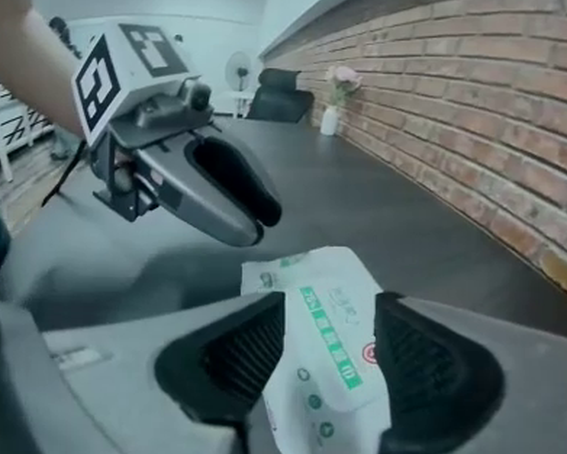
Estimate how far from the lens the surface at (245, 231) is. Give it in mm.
155 mm.
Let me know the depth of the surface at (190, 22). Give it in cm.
300.0 cm.
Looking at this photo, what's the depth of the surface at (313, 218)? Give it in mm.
353 mm.
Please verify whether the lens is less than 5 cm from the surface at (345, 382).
Nope.
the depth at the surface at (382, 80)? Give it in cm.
61.9 cm.
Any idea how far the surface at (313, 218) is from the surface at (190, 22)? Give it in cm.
497.5 cm.
